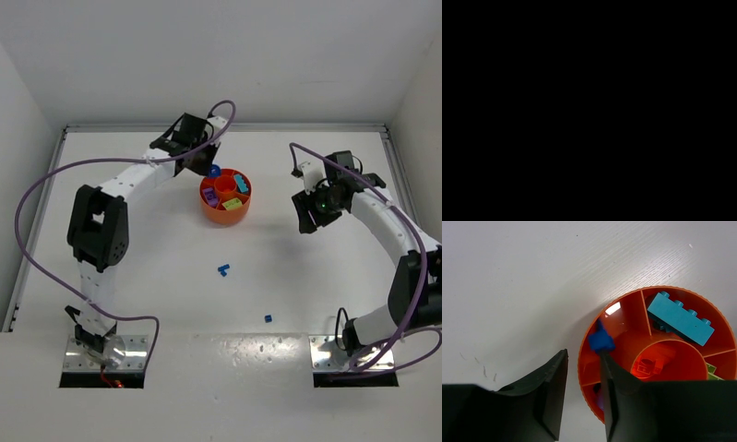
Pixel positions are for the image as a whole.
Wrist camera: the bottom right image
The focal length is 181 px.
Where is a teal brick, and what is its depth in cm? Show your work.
Pixel: (679, 318)
Edge pixels: (651, 301), (708, 338)
Size in pixels = sqrt((708 - 651)**2 + (338 - 301)**2) = 68 px
Real size ~ 6.3 cm
Distance from the camera = focal length * real size / size in pixels = 181 * 6.3 / 68 = 16.8 cm
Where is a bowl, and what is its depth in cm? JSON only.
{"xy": [626, 315], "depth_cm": 22.5}
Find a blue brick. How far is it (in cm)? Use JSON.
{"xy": [601, 340], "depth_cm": 17.6}
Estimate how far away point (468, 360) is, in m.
0.264
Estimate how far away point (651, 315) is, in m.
0.172
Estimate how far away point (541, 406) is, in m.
0.072
